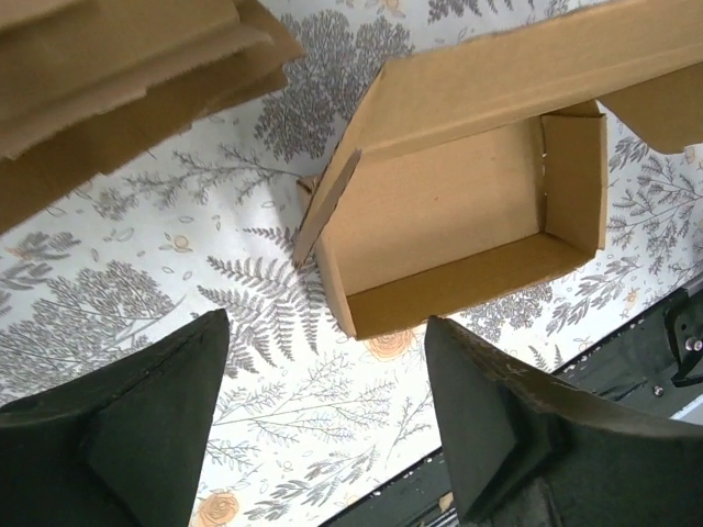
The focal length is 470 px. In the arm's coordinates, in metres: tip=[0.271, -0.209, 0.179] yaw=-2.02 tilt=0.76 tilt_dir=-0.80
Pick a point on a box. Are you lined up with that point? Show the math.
Box: at (456, 211)
Going straight down, the gripper lands at: (246, 256)
Offset right in the picture ≈ 0.147 m
Offset up in the picture ≈ 0.027 m
Picture right, in the arm's axes = (cos(yaw), sin(yaw)) = (cos(-2.02), sin(-2.02)) = (-0.434, -0.901)
Picture up, in the arm's axes = (-sin(yaw), cos(yaw)) = (0.901, -0.434)
Move = offset right × picture right + offset up × picture up = 0.147 × (-0.434, -0.901) + 0.027 × (0.901, -0.434) = (-0.039, -0.144) m
Target = tip + move = (0.271, -0.209) + (-0.039, -0.144) = (0.232, -0.353) m
Distance to move = √((-0.039)² + (-0.144)²) = 0.149 m
Lined up (within 0.02 m)? 0.149 ≥ 0.02, so no
